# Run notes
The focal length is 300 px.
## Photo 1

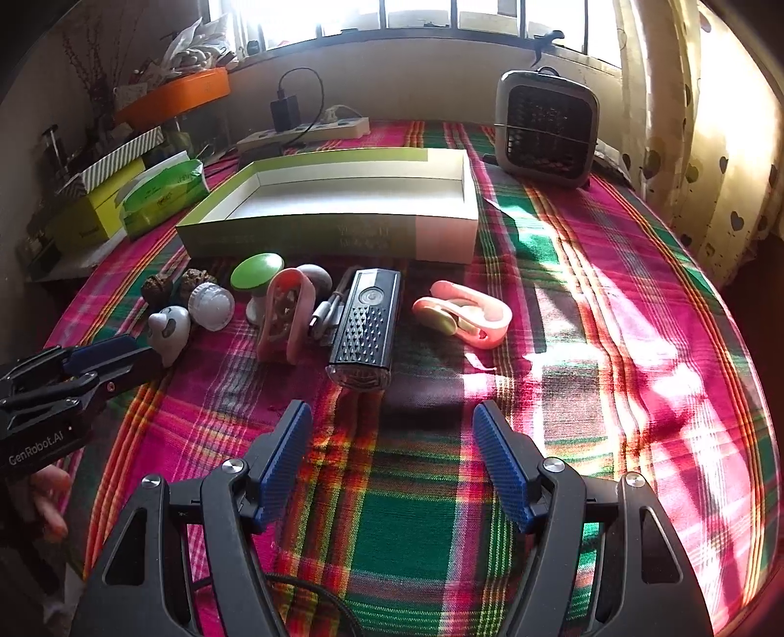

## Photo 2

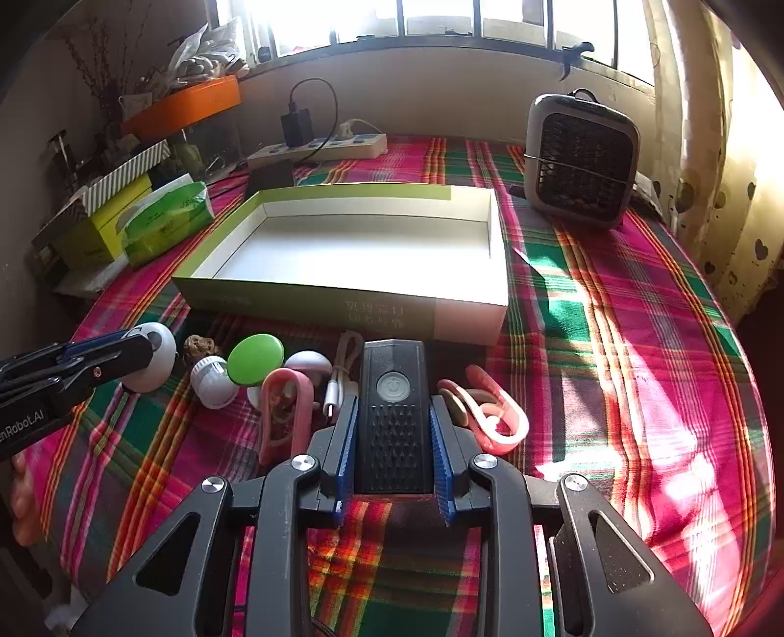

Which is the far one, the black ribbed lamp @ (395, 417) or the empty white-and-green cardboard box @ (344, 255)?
The empty white-and-green cardboard box.
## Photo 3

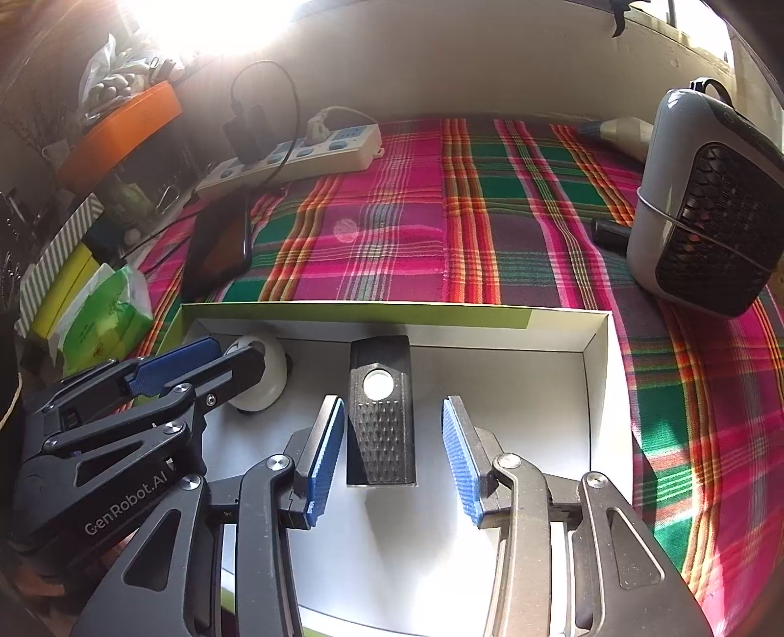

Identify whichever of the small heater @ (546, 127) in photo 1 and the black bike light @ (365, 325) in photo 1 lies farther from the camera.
The small heater.
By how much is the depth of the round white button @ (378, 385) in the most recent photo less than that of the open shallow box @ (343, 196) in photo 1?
145 mm.
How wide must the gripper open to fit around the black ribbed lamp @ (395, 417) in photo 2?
26 mm.
